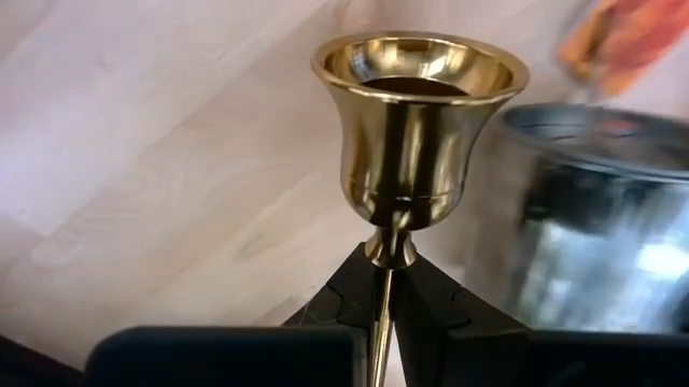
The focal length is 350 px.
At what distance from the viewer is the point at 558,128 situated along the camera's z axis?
13.7 centimetres

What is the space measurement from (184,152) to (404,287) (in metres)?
0.100

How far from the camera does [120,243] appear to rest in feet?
0.485

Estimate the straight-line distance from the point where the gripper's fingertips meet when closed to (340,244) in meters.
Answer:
0.060

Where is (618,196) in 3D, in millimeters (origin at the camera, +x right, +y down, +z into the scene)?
(86, 0, 109)

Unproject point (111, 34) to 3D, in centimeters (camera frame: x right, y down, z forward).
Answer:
(-7.7, -5.3, 11.2)

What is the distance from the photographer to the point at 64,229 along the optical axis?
141 mm

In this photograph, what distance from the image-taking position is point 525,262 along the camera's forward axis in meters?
0.134

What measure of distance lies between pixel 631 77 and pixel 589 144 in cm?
5.4

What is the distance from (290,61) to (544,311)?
5.24 inches

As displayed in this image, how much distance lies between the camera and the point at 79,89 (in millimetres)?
118

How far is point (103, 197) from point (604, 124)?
202 millimetres

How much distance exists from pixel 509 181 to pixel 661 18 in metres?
0.090

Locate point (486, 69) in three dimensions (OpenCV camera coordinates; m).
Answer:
(0.036, -0.033, 0.089)

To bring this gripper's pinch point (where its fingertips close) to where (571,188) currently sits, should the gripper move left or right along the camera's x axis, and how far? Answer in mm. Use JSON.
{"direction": "right", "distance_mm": 65}

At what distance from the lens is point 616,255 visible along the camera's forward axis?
115mm

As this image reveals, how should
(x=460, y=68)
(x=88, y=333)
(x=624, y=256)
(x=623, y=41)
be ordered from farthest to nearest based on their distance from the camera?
1. (x=88, y=333)
2. (x=623, y=41)
3. (x=624, y=256)
4. (x=460, y=68)

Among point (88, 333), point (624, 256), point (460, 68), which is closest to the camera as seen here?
point (460, 68)

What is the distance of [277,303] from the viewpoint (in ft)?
0.588

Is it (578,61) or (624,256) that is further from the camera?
(578,61)

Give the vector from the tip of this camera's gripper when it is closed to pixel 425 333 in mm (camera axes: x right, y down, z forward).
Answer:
(5, 7, -43)

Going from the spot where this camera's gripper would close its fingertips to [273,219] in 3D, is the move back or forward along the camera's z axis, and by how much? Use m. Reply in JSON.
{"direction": "forward", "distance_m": 0.046}

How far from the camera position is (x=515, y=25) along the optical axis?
13.2 cm

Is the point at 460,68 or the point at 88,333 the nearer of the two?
the point at 460,68

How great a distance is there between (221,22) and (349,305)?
102 mm

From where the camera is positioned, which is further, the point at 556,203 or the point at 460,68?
the point at 556,203

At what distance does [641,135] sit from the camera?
132mm
